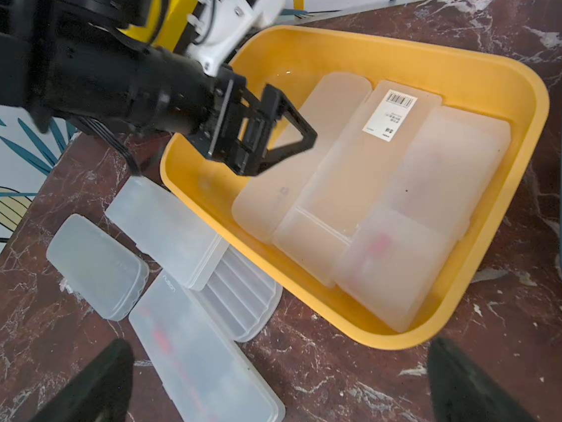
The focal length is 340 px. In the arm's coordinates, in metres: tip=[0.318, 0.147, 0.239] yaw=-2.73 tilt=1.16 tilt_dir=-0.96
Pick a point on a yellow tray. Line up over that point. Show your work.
Yellow tray: at (480, 83)
Spot straight below the gripper: (397, 408)
Offset right in the image ≈ 0.128 m
Offset up in the image ≈ 0.223 m
Image right, in the arm's axes = (cos(yaw), sin(yaw)) = (cos(-2.73), sin(-2.73)) = (-0.916, -0.400)
Image up, in the arm's axes = (-sin(yaw), cos(yaw)) = (0.400, -0.916)
Move = offset right * image right + offset up * image up = 0.128 * (-0.916, -0.400) + 0.223 * (0.400, -0.916) = (-0.028, -0.255) m
Goal = tip + move = (0.318, 0.147) + (-0.028, -0.255) = (0.290, -0.108) m
Distance to move = sqrt((-0.028)^2 + (-0.255)^2) = 0.257 m
Lined up before moving (within 0.02 m)? 0.257 >= 0.02, so no
